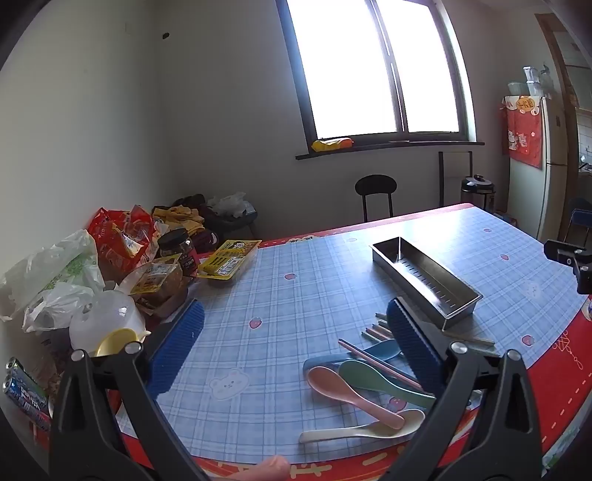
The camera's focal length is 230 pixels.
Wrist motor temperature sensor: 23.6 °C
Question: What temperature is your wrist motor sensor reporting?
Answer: 23.6 °C

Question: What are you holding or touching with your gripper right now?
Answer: Nothing that I can see.

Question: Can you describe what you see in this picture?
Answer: A table with a blue checked cover and red border holds colorful spoons, chopsticks, a metal tray and a pile of food packages and bags, with a window, stools and a fridge in the background.

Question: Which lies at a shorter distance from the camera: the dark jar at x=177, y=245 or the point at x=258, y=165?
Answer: dark jar at x=177, y=245

